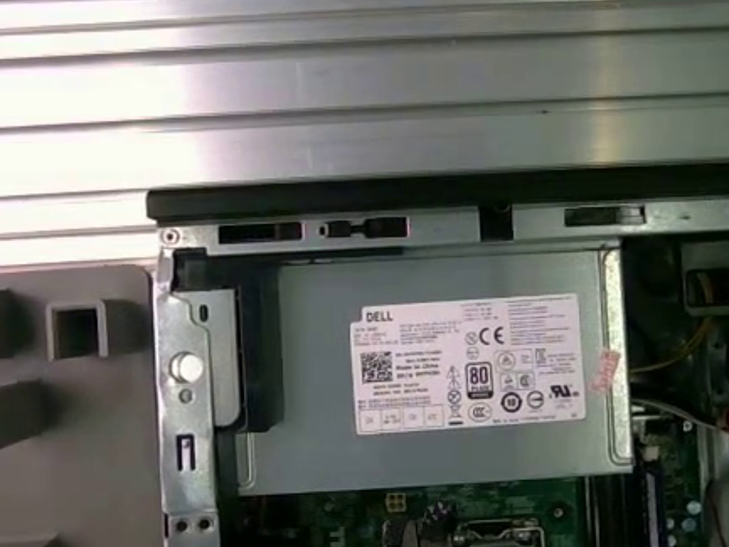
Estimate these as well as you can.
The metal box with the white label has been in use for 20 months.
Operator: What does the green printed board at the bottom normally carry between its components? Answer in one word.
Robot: Electricity
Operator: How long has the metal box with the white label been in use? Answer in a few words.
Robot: 20 months
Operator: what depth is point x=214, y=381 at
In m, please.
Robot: 0.209
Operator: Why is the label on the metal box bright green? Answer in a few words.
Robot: It isn't green; it's white.
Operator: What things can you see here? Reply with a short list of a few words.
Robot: Power supply, label, metal frame, circuit board, wires
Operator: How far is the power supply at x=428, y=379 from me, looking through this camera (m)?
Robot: 0.222
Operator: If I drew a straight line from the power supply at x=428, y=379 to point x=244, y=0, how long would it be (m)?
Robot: 0.270
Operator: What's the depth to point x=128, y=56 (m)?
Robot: 0.386
